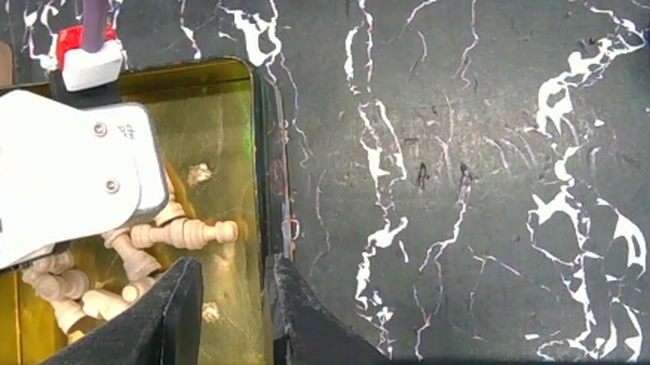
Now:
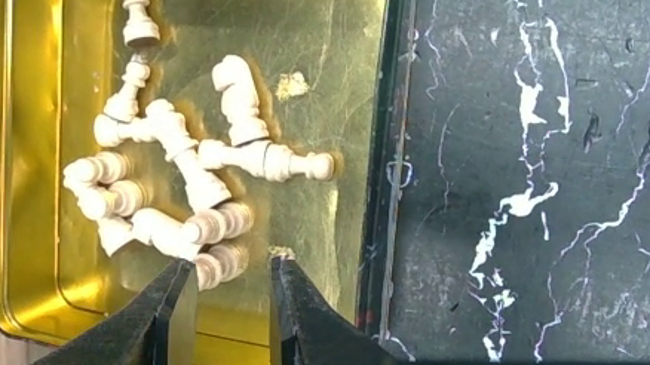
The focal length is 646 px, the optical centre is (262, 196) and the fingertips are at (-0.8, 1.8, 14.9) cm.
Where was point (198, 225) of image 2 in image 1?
[137, 289]
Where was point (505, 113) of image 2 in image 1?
[359, 171]
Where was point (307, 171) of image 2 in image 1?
[218, 236]
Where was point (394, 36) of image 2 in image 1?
[263, 121]
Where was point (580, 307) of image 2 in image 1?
[441, 310]
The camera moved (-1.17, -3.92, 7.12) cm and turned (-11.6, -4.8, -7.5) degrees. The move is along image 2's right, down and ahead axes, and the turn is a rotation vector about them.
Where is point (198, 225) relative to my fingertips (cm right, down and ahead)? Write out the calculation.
Match in image 1: (137, 289)
Lens distortion: small
With the camera's turn undone = (137, 289) rotated by (11.6, 4.8, 7.5) degrees = (191, 144)
Shift in y = 144 − 225 = -81 px
Pixels from centre = 144 − 196 = -52 px
Depth = (focal length × move down − pixels from centre × move ahead) ÷ shift = (646 × (-3.92) − (-52) × 7.12) ÷ (-81) = (-2532.32 − (-370.24)) ÷ (-81) = -2162.08 ÷ (-81) = 26.7 cm
Right of the camera = (x − centre x) × depth ÷ focal length = (198 − 262) × 26.7 ÷ 646 = -2.6 cm
Down from the camera = (y − centre y) × depth ÷ focal length = (225 − 196) × 26.7 ÷ 646 = 1.2 cm
From the fingertips = (right, down, depth) − fingertips = (-2.6, 1.2, 26.7) − (-0.8, 1.8, 14.9) = (-1.8, -0.6, 11.8) cm
Would the fingertips close on that exact spot? no
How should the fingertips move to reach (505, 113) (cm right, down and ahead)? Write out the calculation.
Match in image 1: (359, 171)
Lens distortion: small
With the camera's turn undone = (359, 171) rotated by (11.6, 4.8, 7.5) degrees = (430, 53)
Shift in x = 430 − 505 = -75 px
Pixels from centre = 430 − 262 = 168 px
Depth = (focal length × move right − pixels from centre × move ahead) ÷ shift = (646 × (-1.17) − 168 × 7.12) ÷ (-75) = (-755.82 − 1196.16) ÷ (-75) = -1951.98 ÷ (-75) = 26.0 cm
Right of the camera = (x − centre x) × depth ÷ focal length = (505 − 262) × 26.0 ÷ 646 = 9.8 cm
Down from the camera = (y − centre y) × depth ÷ focal length = (113 − 196) × 26.0 ÷ 646 = -3.3 cm
From the fingertips = (right, down, depth) − fingertips = (9.8, -3.3, 26.0) − (-0.8, 1.8, 14.9) = (10.6, -5.1, 11.1) cm
Would the fingertips close on that exact spot? no
